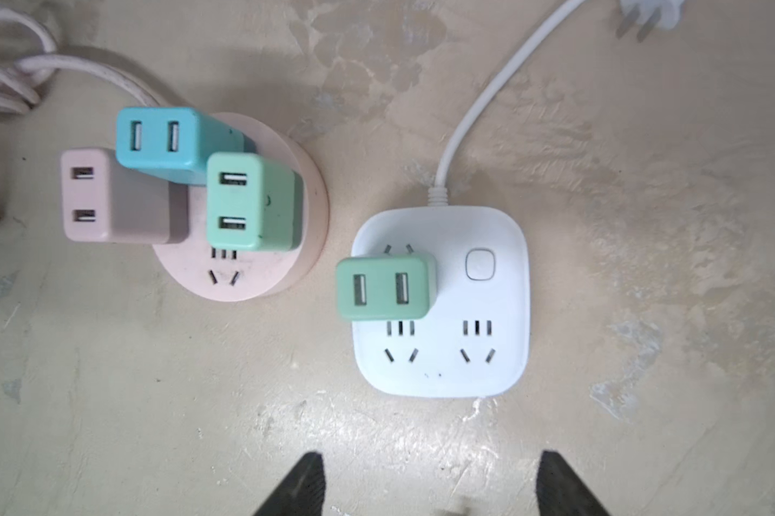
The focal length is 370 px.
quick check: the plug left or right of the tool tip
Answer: Left.
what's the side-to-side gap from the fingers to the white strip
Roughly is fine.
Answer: Right 0.03 meters.
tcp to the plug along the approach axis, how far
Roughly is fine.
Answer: About 0.07 meters.
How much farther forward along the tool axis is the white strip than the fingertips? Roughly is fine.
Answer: About 0.10 meters.
